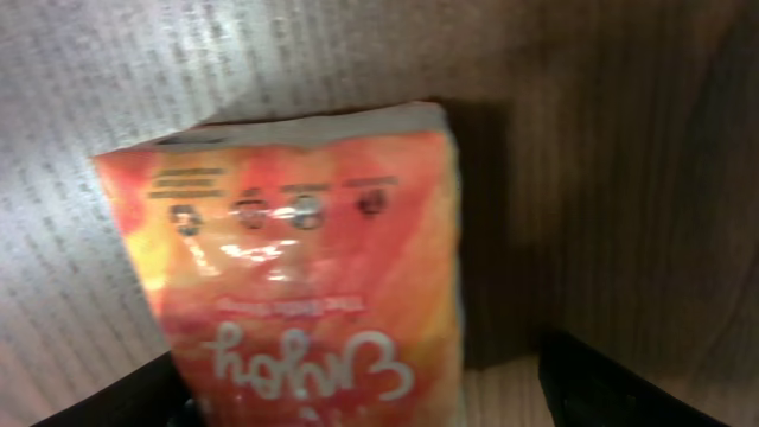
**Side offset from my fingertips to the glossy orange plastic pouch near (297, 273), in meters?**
Maybe 0.012 meters left.

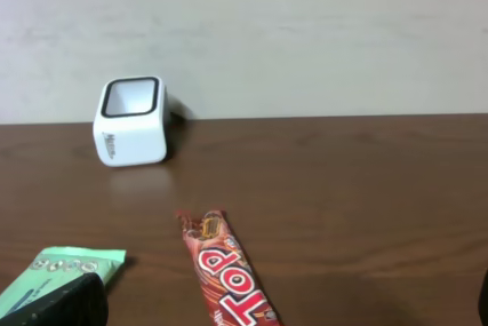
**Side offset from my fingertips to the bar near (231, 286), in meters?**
Maybe 0.045 meters left.

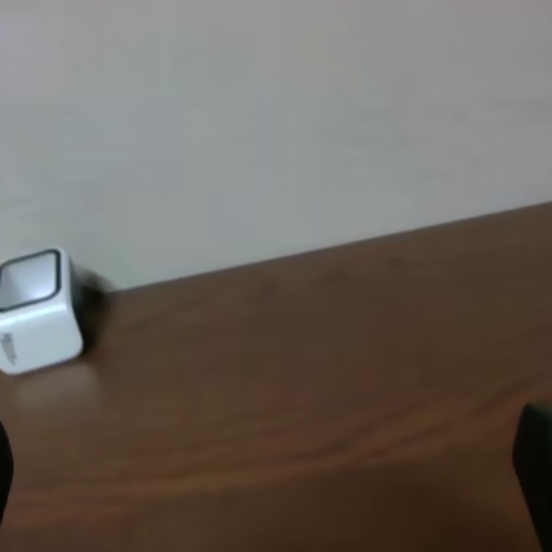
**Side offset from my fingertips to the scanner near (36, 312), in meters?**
Maybe 0.217 meters left.

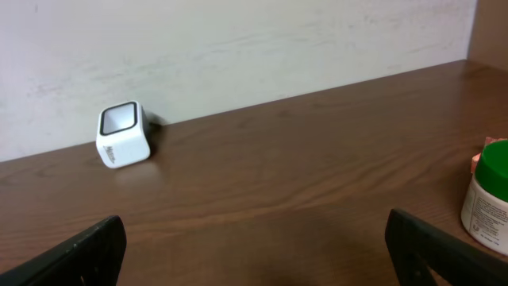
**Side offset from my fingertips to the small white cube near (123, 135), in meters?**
Maybe 0.238 meters left.

